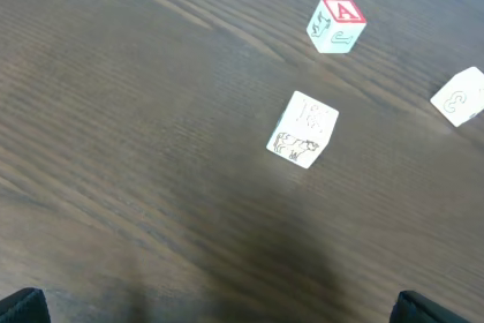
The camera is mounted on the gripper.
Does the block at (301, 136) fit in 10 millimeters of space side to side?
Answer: no
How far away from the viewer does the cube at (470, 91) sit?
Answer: 279 millimeters
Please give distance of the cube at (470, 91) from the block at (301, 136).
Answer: 159 millimeters
